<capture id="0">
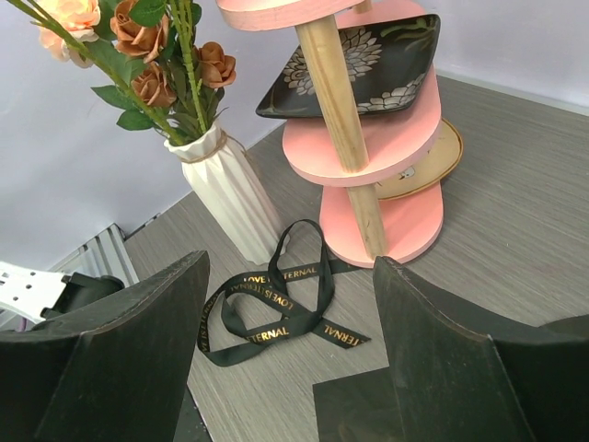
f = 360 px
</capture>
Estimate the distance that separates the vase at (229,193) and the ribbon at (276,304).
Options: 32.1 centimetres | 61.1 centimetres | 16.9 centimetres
16.9 centimetres
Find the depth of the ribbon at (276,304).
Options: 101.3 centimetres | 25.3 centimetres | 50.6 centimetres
50.6 centimetres
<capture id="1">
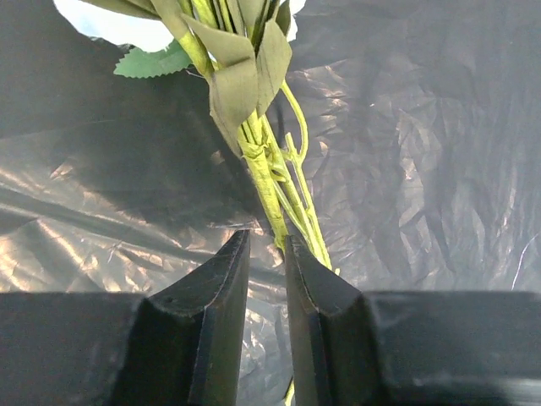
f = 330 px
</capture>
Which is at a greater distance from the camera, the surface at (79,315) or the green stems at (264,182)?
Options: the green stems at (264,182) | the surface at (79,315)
the green stems at (264,182)
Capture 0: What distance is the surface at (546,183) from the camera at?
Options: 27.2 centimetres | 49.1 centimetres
49.1 centimetres
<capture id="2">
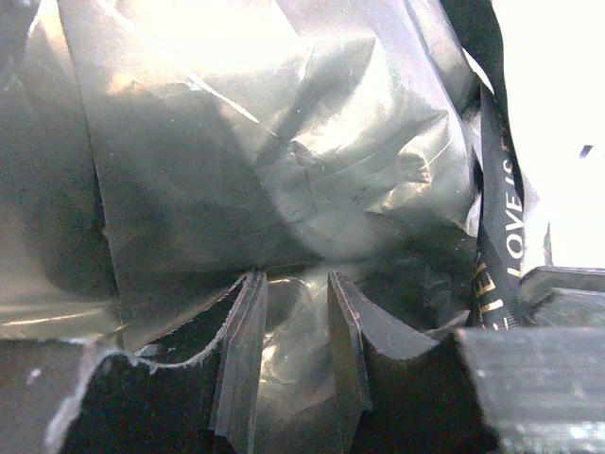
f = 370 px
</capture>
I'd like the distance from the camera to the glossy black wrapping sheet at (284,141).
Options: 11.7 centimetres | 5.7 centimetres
11.7 centimetres
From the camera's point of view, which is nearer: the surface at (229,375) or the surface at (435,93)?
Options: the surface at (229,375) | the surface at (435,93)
the surface at (229,375)
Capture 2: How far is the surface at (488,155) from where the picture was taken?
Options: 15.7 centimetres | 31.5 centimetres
15.7 centimetres
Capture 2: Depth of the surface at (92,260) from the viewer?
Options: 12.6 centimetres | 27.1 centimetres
12.6 centimetres
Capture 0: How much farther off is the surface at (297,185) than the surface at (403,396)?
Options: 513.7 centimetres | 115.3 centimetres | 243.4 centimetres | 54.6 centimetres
54.6 centimetres
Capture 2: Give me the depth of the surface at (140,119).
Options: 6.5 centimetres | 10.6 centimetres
10.6 centimetres
